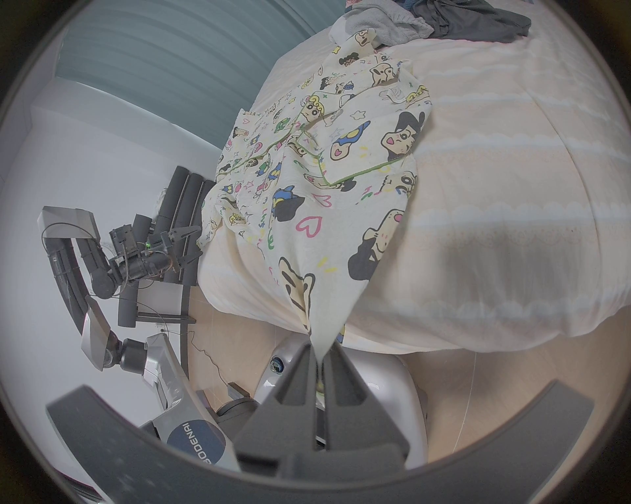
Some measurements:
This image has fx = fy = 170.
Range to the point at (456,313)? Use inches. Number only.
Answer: 4.2
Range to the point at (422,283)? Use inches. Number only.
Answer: 4.8
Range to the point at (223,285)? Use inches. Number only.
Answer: 11.7
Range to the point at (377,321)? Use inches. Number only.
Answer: 5.8
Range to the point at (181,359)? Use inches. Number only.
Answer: 53.5
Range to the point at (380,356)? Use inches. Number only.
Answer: 12.3
